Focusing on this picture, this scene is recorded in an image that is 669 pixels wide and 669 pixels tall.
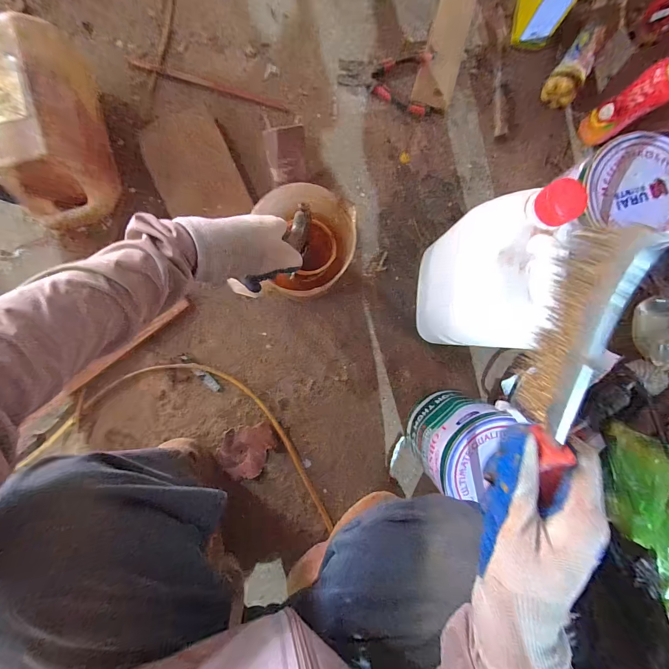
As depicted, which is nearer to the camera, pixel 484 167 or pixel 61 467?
pixel 61 467

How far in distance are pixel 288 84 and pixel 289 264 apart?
484 mm

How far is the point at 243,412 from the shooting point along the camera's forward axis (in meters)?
0.615

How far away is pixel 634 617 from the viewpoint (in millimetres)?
487

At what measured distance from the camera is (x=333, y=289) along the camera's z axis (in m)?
0.601

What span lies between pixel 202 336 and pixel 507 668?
58.1 centimetres

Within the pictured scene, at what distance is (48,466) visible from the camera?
0.881 ft

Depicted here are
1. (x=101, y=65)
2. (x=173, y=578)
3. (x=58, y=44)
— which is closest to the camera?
(x=173, y=578)

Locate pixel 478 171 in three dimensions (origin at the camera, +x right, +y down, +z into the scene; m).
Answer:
(0.278, -0.313, 0.625)

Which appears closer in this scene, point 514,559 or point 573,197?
point 514,559

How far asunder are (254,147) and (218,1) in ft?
0.913

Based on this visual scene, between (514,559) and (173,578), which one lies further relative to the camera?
(173,578)

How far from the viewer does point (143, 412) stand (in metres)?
0.610

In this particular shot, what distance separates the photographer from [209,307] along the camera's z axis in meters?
0.609

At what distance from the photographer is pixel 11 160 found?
0.461m

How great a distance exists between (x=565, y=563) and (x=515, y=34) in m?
0.830

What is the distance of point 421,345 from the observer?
2.015 feet

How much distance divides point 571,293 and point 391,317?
428 mm

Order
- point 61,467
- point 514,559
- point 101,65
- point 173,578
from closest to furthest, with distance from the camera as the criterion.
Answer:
point 514,559 < point 61,467 < point 173,578 < point 101,65

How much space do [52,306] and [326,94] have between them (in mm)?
609

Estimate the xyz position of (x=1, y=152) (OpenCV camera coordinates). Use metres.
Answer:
(-0.476, -0.260, 0.465)

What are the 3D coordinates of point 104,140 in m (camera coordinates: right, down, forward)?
(-0.379, -0.320, 0.538)

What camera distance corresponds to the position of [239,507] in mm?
643
